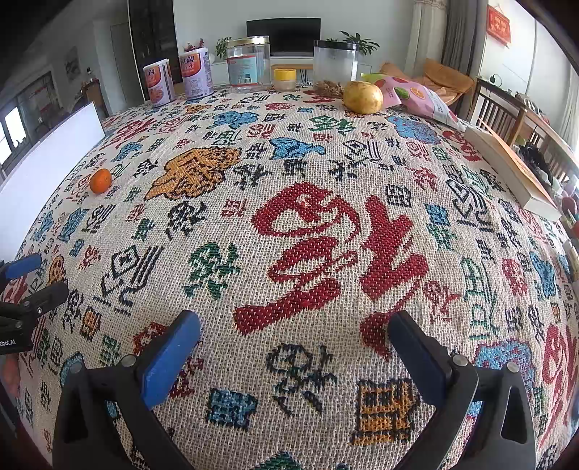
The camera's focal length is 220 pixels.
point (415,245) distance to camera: 5.6 in
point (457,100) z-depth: 52.2 in
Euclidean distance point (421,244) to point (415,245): 0.2 in
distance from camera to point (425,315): 4.4 in
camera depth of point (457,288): 4.7 in
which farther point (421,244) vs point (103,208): Point (103,208)
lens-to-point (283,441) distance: 2.9 in
